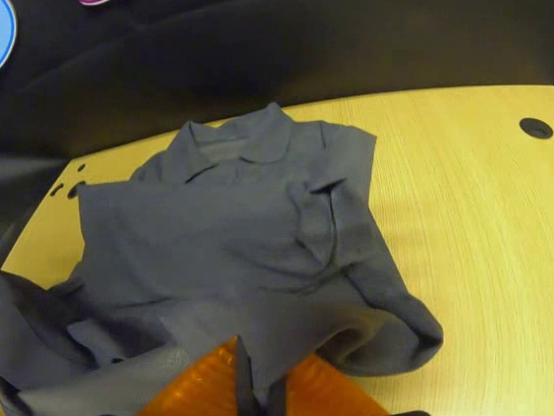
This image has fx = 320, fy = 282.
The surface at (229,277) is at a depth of 310 millimetres.
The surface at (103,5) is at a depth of 292 millimetres.
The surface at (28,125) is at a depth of 523 millimetres.
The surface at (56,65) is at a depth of 381 millimetres.
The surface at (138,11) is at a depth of 315 millimetres.
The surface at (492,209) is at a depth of 293 millimetres.
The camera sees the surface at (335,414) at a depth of 79 millimetres.
